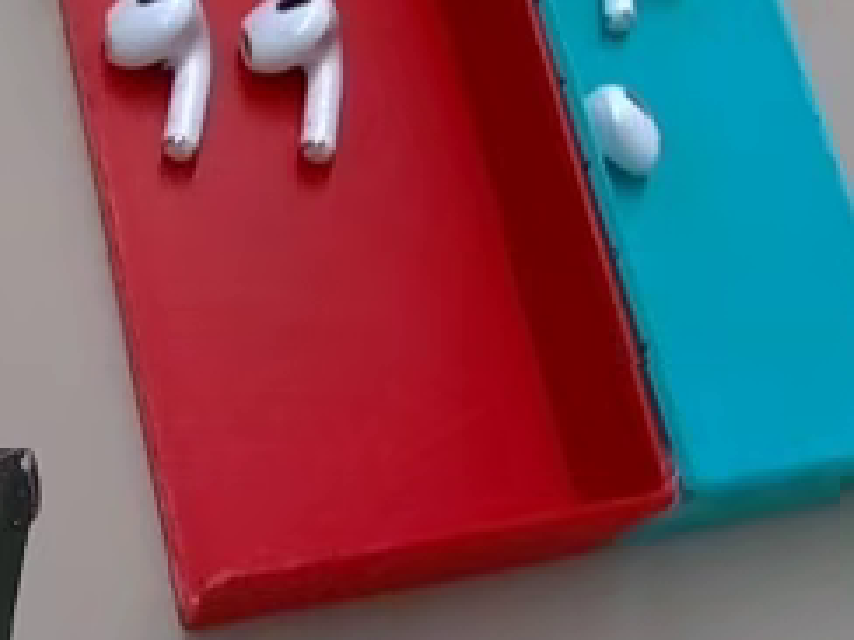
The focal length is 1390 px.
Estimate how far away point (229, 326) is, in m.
0.23
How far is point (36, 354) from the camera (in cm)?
22.4
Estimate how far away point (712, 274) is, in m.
0.26
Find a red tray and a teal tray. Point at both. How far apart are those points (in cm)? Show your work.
Red tray: at (379, 347), depth ≈ 24.1 cm
Teal tray: at (785, 386), depth ≈ 25.4 cm
Offset across the image ≈ 7.5 cm
Depth offset = 25.4 − 24.1 = 1.3 cm
Total distance = √(offset across the image² + depth offset²) = √(7.5² + 1.3²) = 7.6 cm
